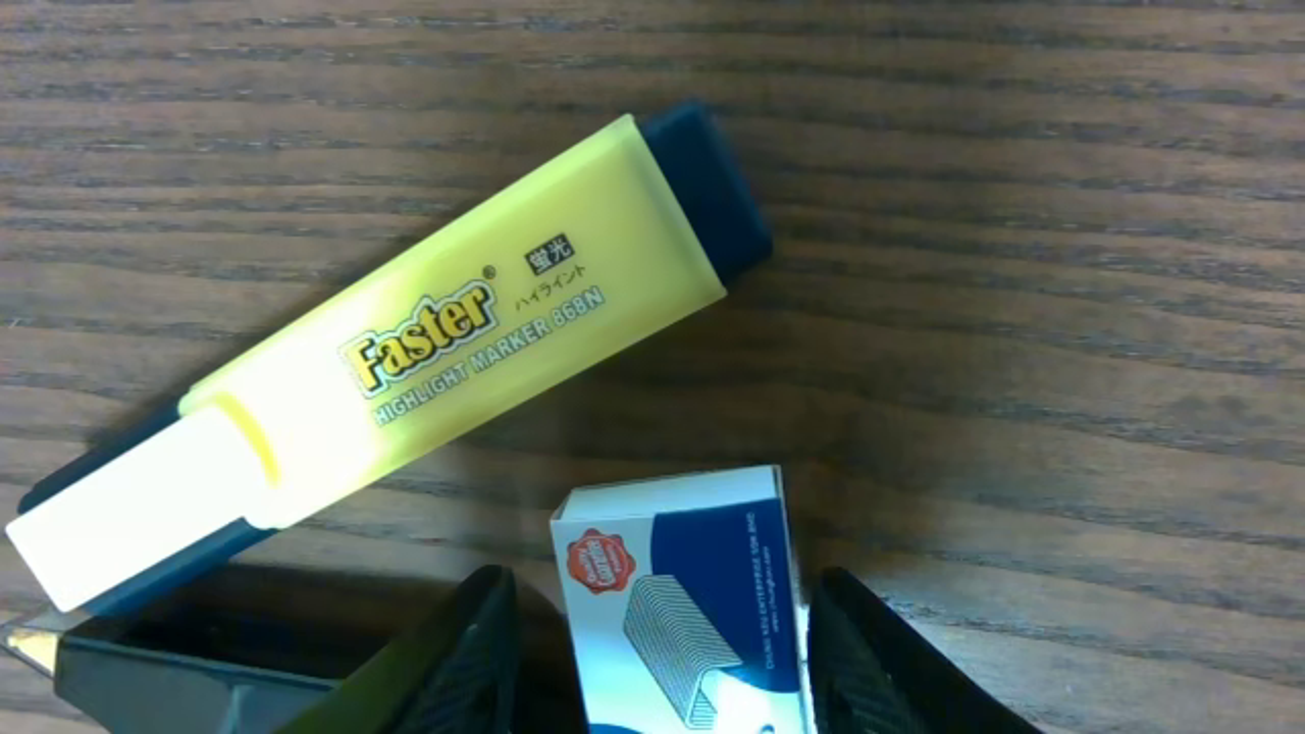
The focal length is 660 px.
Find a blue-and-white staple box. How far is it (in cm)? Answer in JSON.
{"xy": [677, 594], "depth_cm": 8.6}
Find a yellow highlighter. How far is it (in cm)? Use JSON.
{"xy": [410, 347], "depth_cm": 8.5}
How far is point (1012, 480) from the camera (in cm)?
9.4
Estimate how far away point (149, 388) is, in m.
0.106
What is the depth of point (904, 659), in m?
0.066
